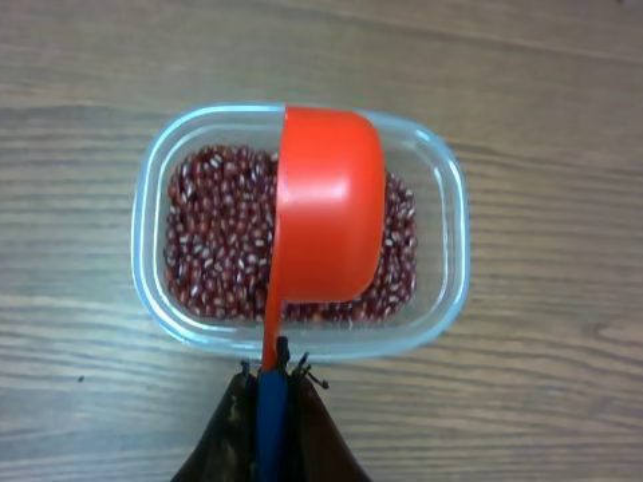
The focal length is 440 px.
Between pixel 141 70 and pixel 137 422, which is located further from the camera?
pixel 141 70

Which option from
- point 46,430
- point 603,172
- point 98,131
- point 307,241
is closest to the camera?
point 307,241

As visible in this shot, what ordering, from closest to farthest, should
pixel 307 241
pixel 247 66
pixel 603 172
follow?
pixel 307 241 < pixel 247 66 < pixel 603 172

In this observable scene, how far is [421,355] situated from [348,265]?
185 millimetres

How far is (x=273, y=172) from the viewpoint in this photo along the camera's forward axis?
0.235m

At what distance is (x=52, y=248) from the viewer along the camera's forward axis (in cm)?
24.1

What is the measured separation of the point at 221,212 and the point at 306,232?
11.9 cm

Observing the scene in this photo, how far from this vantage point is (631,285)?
0.324 m

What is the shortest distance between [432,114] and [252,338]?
0.205 meters

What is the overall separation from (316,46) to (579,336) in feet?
0.875

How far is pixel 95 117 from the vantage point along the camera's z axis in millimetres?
257

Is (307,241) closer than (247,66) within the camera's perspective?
Yes

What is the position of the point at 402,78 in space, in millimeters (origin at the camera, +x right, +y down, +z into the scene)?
(56, -113, 308)

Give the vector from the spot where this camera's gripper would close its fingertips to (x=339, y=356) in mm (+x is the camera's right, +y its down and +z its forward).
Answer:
(16, 19, 108)

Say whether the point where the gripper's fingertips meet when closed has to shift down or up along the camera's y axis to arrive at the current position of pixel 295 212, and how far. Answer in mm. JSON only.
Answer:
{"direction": "up", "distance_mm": 42}

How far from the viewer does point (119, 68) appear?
0.265 metres

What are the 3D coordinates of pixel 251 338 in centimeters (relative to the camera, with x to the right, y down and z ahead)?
(-3.2, 4.4, 19.5)

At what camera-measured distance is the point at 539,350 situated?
11.85 inches

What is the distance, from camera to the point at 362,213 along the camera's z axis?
115 millimetres

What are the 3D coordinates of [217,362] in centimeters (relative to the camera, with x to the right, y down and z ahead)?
(-6.2, 7.2, 25.3)

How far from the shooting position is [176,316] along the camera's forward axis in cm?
18.6

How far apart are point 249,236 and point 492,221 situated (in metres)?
0.175

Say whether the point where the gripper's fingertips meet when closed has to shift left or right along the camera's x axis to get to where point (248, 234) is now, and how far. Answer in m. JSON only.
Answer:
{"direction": "left", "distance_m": 0.030}

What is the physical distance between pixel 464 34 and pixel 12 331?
1.168 feet

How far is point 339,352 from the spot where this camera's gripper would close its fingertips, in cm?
11.0

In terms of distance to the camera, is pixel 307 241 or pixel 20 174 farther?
pixel 20 174

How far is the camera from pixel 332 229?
11.4cm
